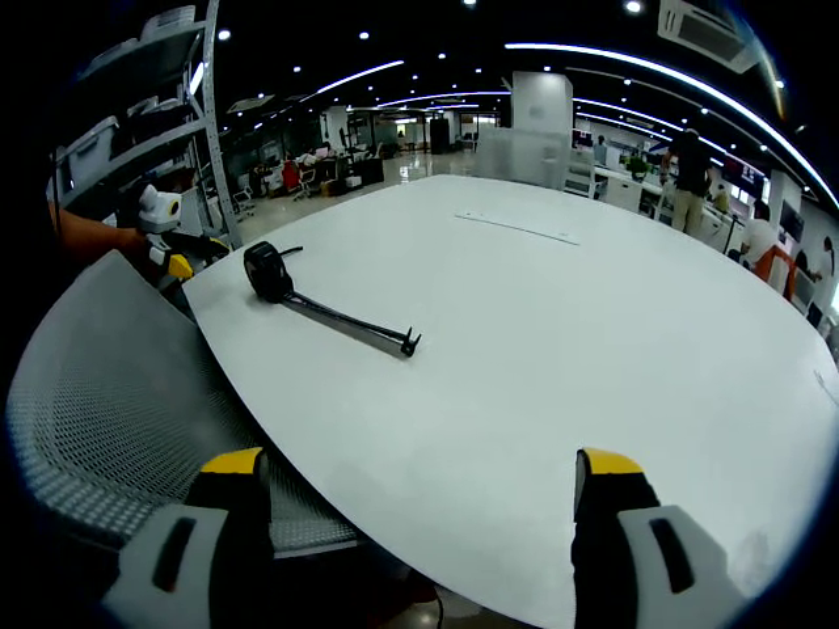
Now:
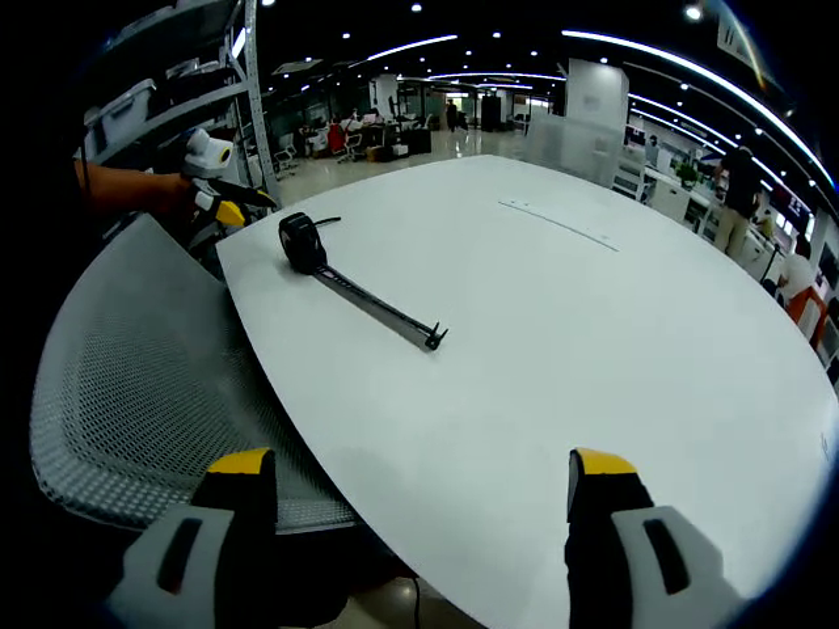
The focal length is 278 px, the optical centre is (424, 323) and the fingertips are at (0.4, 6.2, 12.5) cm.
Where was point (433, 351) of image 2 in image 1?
[410, 358]
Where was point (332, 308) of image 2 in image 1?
[303, 331]
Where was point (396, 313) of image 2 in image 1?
[366, 326]
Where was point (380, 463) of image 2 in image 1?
[373, 474]
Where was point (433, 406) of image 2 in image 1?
[417, 411]
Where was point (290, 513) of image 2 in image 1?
[287, 532]
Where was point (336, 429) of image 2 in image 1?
[322, 447]
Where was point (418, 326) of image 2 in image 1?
[391, 335]
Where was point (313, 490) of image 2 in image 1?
[309, 513]
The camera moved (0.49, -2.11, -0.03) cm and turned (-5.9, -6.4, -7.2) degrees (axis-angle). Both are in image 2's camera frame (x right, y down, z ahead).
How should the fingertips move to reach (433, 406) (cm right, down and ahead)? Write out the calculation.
Match in image 1: (417, 411)
Lens distortion: small
Corrected for the turn = (417, 411) rotated by (5.9, 6.4, 7.2) degrees = (439, 381)
Disparity in y = 381 - 406 = -25 px
Pixels from centre = 381 - 323 = 58 px
Depth = (focal length × move down - pixels from centre × move ahead) / disparity = (278 × (-2.11) - 58 × (-0.03)) / (-25) = (-586.58 - (-1.74)) / (-25) = -584.84 / (-25) = 23.4 cm
Right of the camera ≈ 0.8 cm
Down from the camera ≈ 7.2 cm
From the fingertips = (right, down, depth) - fingertips = (0.8, 7.2, 23.4) - (0.4, 6.2, 12.5) = (0.4, 1.0, 10.9) cm
Between the fingers? no
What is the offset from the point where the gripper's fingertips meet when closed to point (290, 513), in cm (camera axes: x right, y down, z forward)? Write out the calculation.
Match in image 1: (287, 532)
Lens distortion: noticeable, but triangulation still works here
Corrected for the turn = (287, 532) rotated by (5.9, 6.4, 7.2) degrees = (311, 467)
Disparity in y = 467 - 513 = -46 px
Pixels from centre = 467 - 323 = 144 px
Depth = (focal length × move down - pixels from centre × move ahead) / disparity = (278 × (-2.11) - 144 × (-0.03)) / (-46) = (-586.58 - (-4.32)) / (-46) = -582.26 / (-46) = 12.7 cm
Right of the camera ≈ -8.2 cm
Down from the camera ≈ 11.7 cm
From the fingertips = (right, down, depth) - fingertips = (-8.2, 11.7, 12.7) - (0.4, 6.2, 12.5) = (-8.6, 5.5, 0.2) cm
Between the fingers? no
